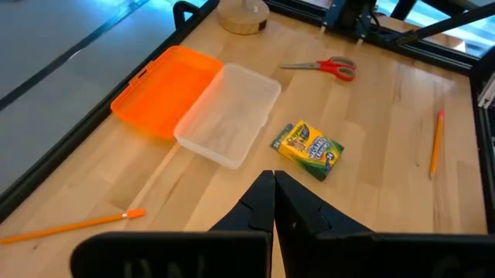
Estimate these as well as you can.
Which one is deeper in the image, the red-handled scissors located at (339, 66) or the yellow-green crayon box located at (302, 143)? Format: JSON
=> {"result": "red-handled scissors"}
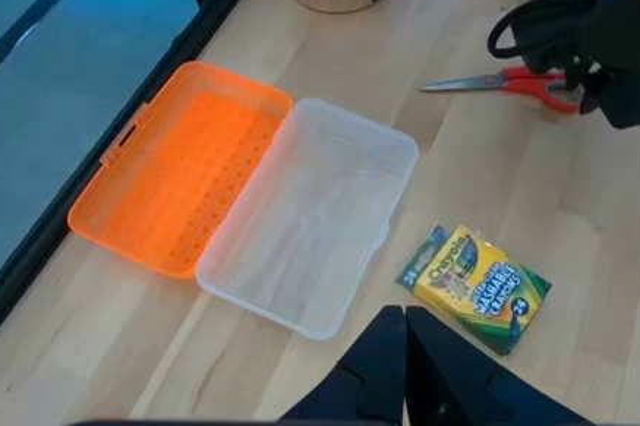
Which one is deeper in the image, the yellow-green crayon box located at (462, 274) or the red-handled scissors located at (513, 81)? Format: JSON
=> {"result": "red-handled scissors"}
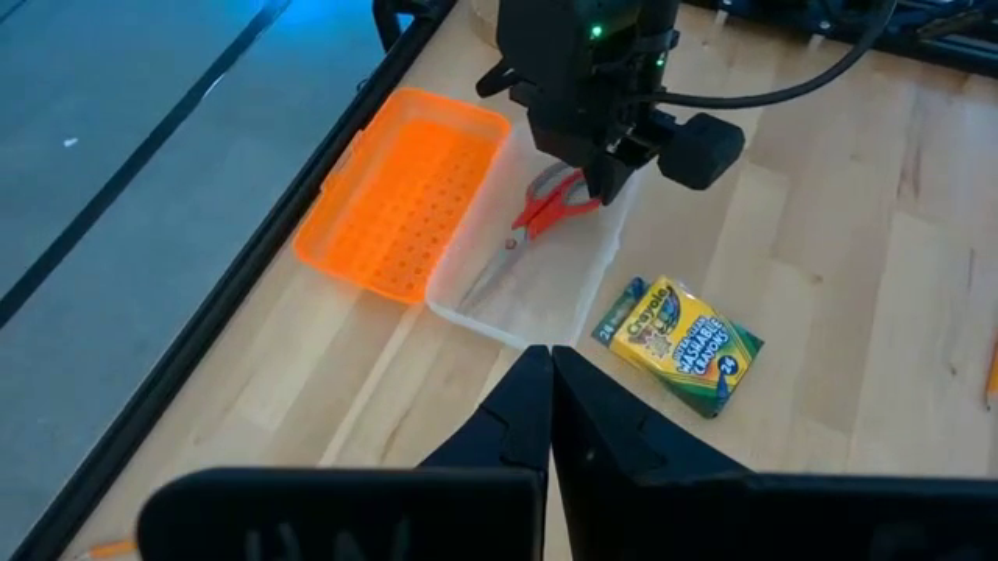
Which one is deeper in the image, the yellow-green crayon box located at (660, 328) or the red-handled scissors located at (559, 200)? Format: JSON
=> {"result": "red-handled scissors"}
